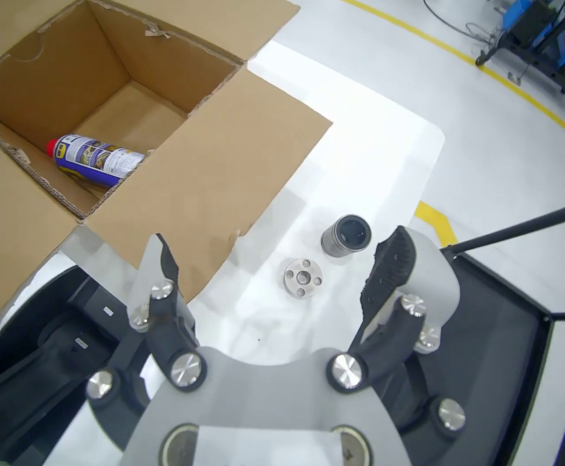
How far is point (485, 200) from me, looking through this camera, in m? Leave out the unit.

1.137

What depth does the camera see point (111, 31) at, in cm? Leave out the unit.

28.8

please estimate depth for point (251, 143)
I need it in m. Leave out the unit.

0.203

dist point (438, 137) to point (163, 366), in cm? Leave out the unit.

56.1

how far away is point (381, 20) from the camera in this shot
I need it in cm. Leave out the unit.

154.4

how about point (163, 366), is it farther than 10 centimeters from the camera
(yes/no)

No

